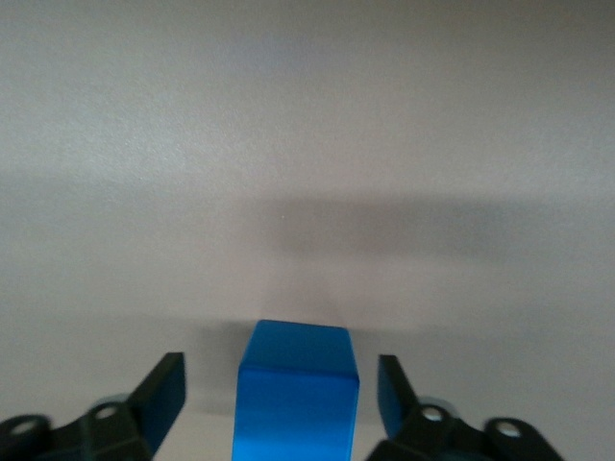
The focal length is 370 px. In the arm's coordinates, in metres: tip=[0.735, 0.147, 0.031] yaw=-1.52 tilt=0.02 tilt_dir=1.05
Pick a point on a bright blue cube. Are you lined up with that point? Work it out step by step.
Bright blue cube: pixel (296, 393)
Spot straight below the gripper: (285, 367)
Offset right in the image ~ 0.005 m
Offset up in the image ~ -0.006 m
Image right, in the arm's axes = (cos(yaw), sin(yaw)) = (cos(-1.52), sin(-1.52)) = (0.051, -0.999)
Image up, in the arm's axes = (-sin(yaw), cos(yaw)) = (0.999, 0.051)
Move = offset right * image right + offset up * image up = 0.005 * (0.051, -0.999) + (-0.006) * (0.999, 0.051) = (-0.006, -0.005) m
Goal = tip + move = (0.735, 0.147) + (-0.006, -0.005) = (0.729, 0.142) m
Length of the move = sqrt((-0.006)**2 + (-0.005)**2) = 0.008 m
Lined up (within 0.02 m)? 0.008 < 0.02, so yes
